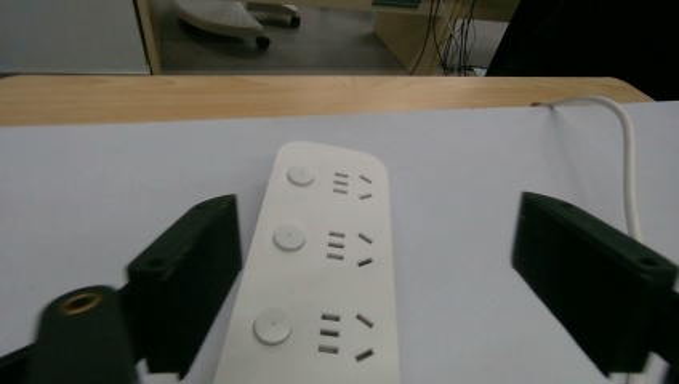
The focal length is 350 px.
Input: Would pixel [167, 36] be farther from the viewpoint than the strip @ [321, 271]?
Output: yes
